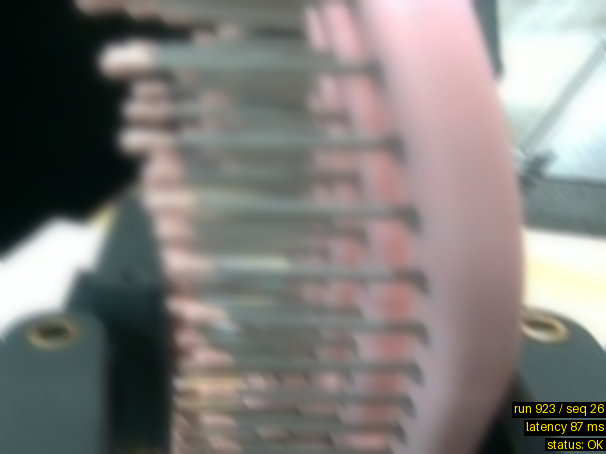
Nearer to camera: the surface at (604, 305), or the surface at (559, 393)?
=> The surface at (559, 393)
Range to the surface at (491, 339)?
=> About 63 mm
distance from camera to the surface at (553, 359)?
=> About 76 mm
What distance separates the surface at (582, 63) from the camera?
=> About 2178 mm
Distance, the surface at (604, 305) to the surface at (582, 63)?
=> About 2071 mm
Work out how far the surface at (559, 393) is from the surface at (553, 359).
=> About 7 mm
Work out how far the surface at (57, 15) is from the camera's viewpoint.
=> About 1052 mm
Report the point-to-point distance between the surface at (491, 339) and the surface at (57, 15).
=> About 1155 mm
